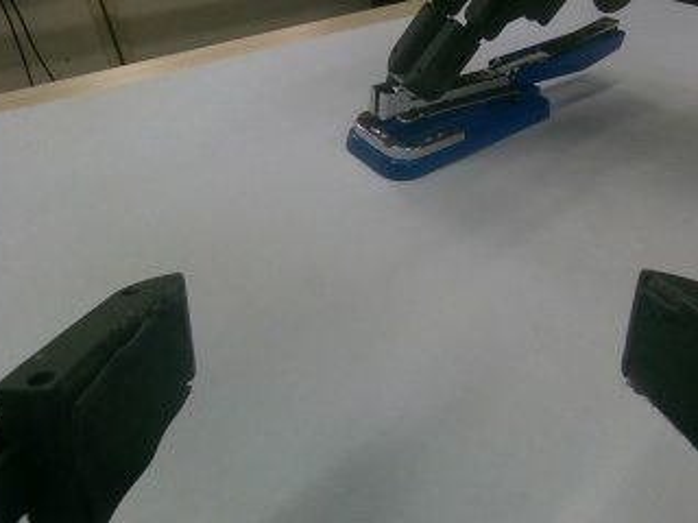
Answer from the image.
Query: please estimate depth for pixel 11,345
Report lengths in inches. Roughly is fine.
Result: 7 inches
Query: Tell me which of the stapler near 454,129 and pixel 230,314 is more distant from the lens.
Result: the stapler near 454,129
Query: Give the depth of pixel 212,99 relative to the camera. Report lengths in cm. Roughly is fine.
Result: 33 centimeters
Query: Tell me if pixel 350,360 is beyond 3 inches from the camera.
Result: yes
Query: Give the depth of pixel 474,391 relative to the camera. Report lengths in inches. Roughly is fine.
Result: 6 inches
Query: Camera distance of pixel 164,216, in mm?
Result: 238 millimeters
